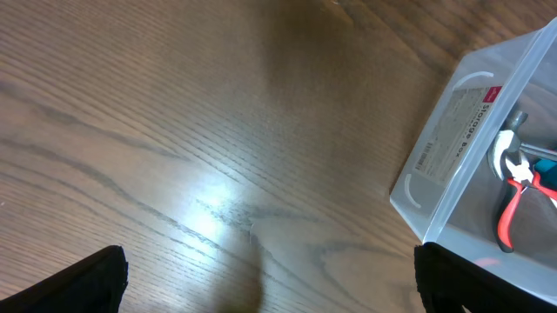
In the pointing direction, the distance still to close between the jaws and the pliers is 0.169 m.
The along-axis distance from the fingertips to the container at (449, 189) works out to 0.091 m.
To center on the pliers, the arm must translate right.
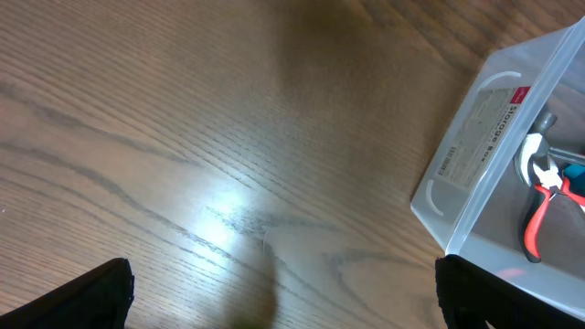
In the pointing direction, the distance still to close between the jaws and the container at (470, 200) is 0.091 m.
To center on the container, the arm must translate right.
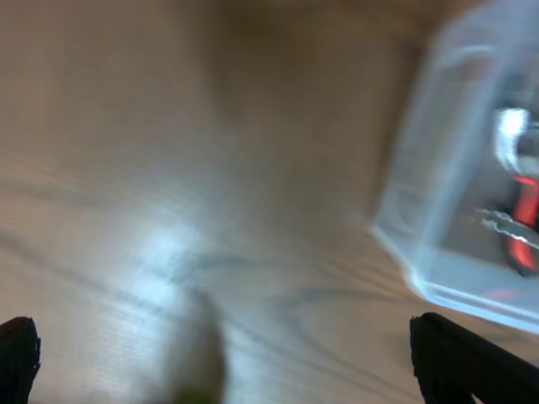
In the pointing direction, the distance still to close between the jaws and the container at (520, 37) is 0.219 m.
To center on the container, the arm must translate right.
